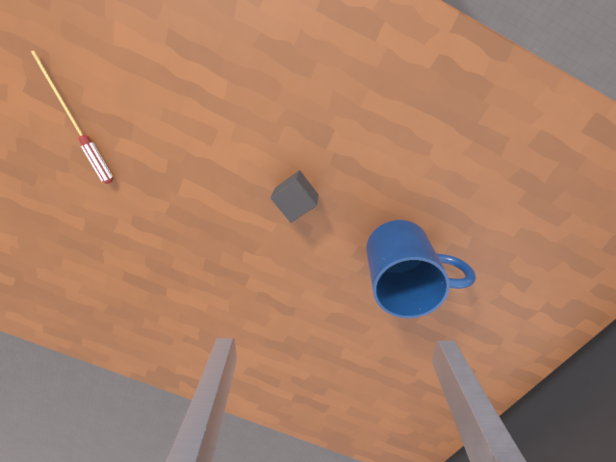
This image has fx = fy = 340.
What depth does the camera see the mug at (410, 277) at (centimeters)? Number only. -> 39.8
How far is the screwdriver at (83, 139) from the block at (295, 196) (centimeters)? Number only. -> 23.7
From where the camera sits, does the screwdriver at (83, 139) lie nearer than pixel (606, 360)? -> yes
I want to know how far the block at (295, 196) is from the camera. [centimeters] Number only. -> 34.6
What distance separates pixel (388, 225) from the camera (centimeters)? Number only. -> 38.1
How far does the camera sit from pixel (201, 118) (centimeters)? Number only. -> 35.2
